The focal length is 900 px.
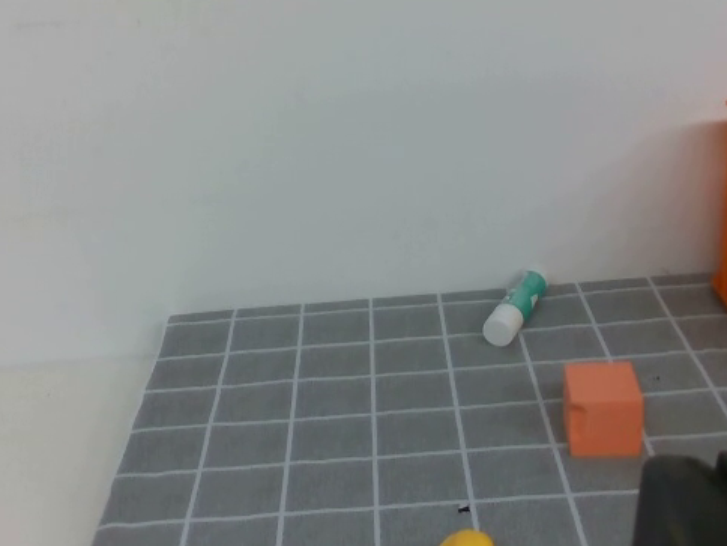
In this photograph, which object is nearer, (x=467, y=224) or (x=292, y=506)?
(x=292, y=506)

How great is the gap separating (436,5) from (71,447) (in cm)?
36.4

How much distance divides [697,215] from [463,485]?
0.927ft

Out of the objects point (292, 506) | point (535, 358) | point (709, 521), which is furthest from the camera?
point (535, 358)

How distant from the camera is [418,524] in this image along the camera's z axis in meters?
0.457

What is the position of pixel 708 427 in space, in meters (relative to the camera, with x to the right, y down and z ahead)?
(0.189, 0.085, 0.504)

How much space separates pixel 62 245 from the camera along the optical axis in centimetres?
65.1

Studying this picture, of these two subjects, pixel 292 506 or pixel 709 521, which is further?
pixel 292 506

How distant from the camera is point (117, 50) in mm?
588

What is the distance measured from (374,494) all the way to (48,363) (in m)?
0.320

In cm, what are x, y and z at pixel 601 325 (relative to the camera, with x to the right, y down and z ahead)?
(15.8, 3.5, 60.7)

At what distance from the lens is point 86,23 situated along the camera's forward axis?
1.904 ft

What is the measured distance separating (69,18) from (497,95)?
0.913 feet

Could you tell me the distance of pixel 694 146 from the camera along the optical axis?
61.5cm

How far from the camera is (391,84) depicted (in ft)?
1.958

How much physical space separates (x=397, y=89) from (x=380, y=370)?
0.605 ft

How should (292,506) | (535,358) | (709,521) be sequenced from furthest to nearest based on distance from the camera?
(535,358), (292,506), (709,521)

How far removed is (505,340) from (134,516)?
256 millimetres

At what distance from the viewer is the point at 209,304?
0.672m

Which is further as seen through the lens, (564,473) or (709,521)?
(564,473)

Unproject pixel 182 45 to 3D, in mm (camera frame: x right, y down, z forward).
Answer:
(-116, -146, 586)

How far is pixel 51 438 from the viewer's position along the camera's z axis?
0.592 m

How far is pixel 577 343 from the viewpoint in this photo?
0.589 metres
